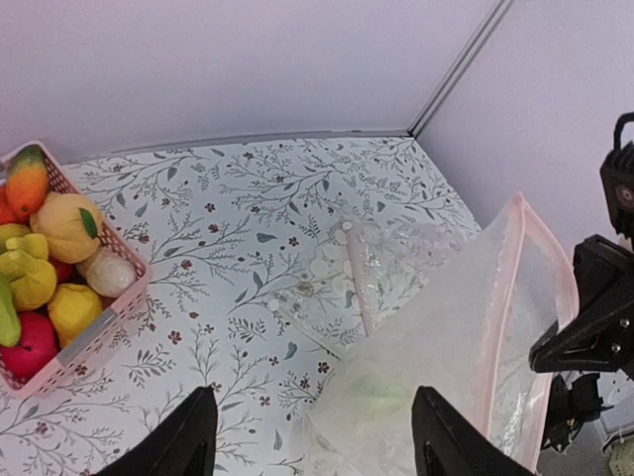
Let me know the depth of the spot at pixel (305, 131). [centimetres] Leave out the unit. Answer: 72.8
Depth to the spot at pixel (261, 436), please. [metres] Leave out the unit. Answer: 0.349
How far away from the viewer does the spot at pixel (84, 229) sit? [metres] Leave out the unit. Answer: 0.295
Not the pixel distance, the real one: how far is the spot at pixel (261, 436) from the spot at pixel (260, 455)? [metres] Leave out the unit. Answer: 0.024
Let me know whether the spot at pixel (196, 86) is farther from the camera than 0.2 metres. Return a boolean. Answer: True
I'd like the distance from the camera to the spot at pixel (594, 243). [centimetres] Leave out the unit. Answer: 17.9
